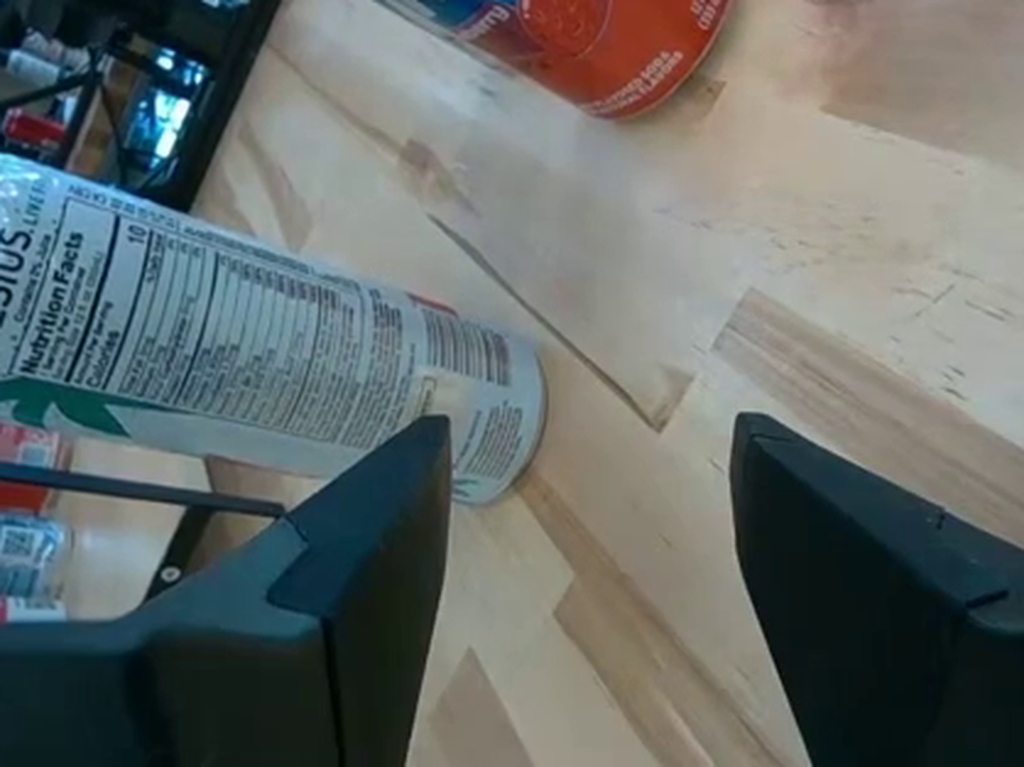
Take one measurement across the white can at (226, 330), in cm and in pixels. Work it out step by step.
Actual size ≈ 5.2 cm
Edges: (189, 452), (253, 244)
Size in pixels = sqrt((253 - 189)^2 + (452 - 244)^2) = 218 px
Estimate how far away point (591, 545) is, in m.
0.216
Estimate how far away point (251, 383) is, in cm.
18.5
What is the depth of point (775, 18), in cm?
21.5
